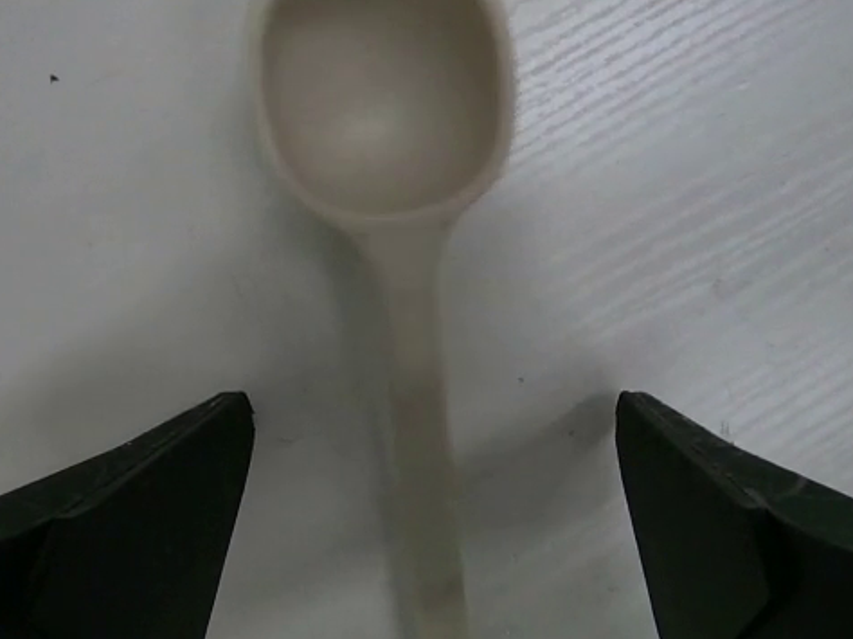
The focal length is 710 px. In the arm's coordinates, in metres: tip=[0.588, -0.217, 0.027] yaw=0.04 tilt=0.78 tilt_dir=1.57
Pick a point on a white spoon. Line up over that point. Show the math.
White spoon: at (382, 44)
Where the gripper would land: (429, 407)
Gap right in the picture ≈ -0.008 m
Gap up in the picture ≈ 0.072 m
Picture right, in the arm's axes = (cos(yaw), sin(yaw)) = (cos(0.04), sin(0.04)) = (0.999, 0.040)
Picture up, in the arm's axes = (-sin(yaw), cos(yaw)) = (-0.040, 0.999)
Move = gap right × picture right + gap up × picture up = -0.008 × (0.999, 0.040) + 0.072 × (-0.040, 0.999) = (-0.011, 0.072) m
Goal = tip + move = (0.588, -0.217) + (-0.011, 0.072) = (0.577, -0.145) m
Length of the move = √((-0.011)² + 0.072²) = 0.073 m
Lined up to begin with (within 0.02 m)? 0.073 ≥ 0.02, so no
